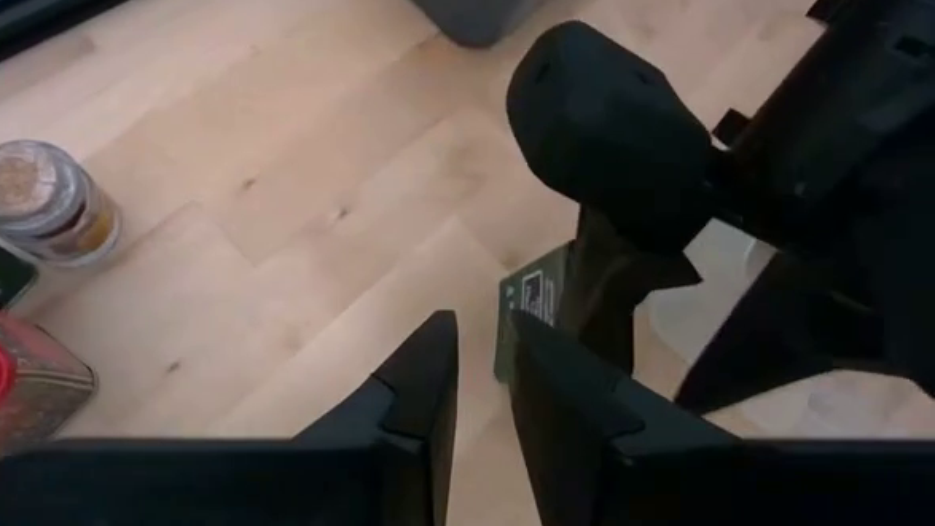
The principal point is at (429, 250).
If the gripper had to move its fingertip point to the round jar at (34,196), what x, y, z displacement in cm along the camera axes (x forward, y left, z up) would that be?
[8.1, 15.8, 3.9]
